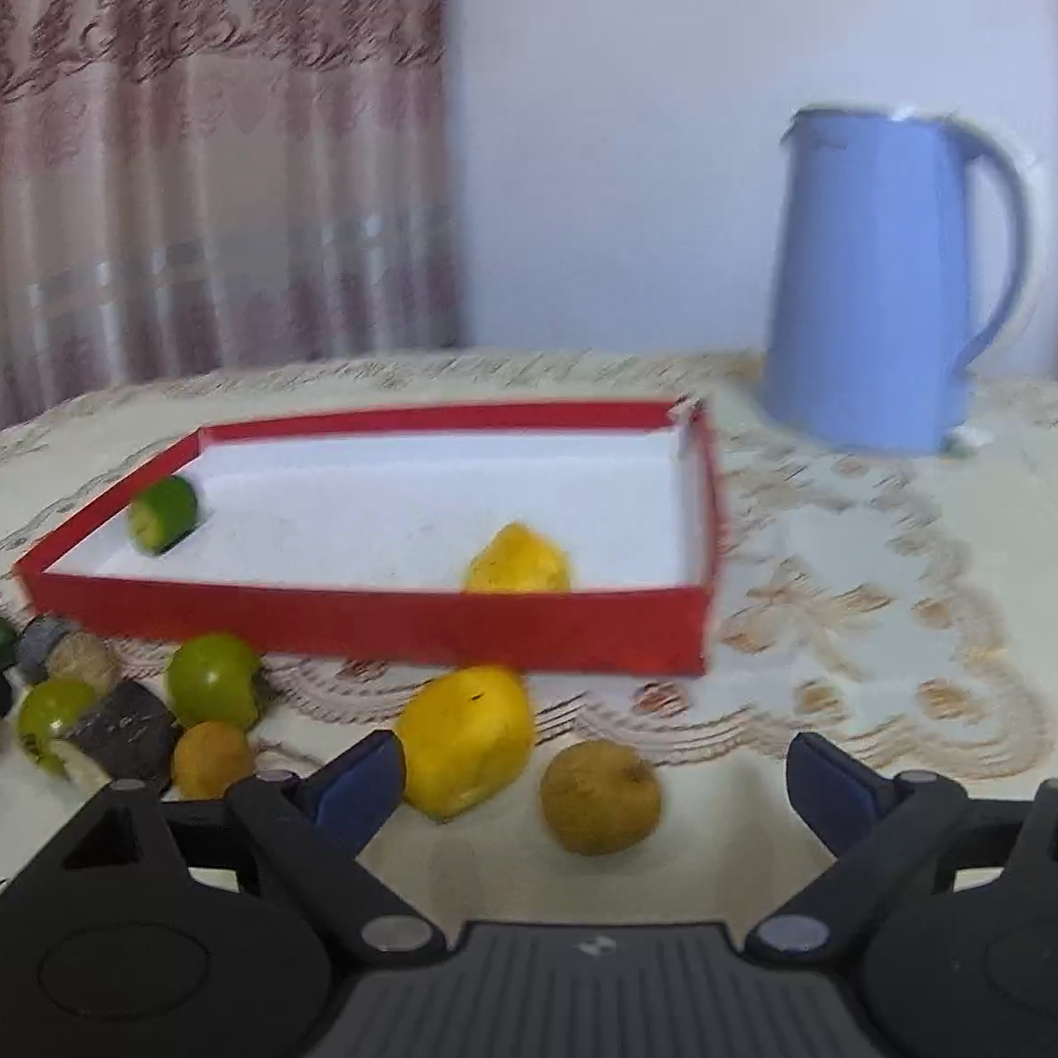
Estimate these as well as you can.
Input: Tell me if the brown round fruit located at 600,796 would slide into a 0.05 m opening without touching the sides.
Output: yes
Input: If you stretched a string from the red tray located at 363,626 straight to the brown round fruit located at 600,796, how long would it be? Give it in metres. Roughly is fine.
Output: 0.11 m
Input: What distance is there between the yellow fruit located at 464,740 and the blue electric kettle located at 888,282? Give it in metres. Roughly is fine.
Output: 0.36 m
